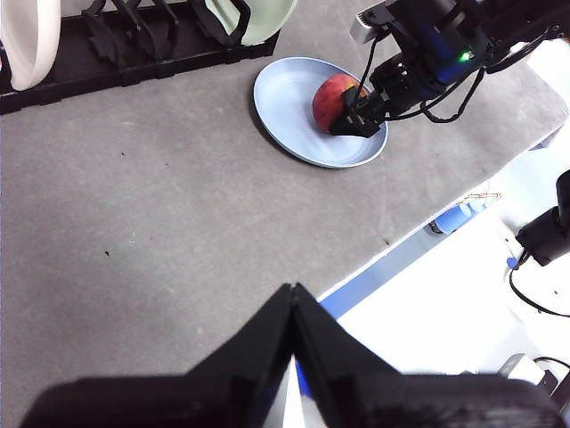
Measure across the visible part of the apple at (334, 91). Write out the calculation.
Real size ~ 7.1 cm
Endpoints: (316, 122), (345, 74)
Size in pixels = sqrt((345 - 316)**2 + (122 - 74)**2) = 56 px
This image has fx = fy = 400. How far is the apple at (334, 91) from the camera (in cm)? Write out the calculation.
Distance from the camera = focal length * real size / size in pixels = 400 * 7.1 / 56 = 50.7 cm
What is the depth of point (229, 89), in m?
0.549
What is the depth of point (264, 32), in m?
0.544
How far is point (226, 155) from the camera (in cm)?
49.3
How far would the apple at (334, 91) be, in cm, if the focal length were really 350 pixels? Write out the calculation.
Distance from the camera = focal length * real size / size in pixels = 350 * 7.1 / 56 = 44.4 cm
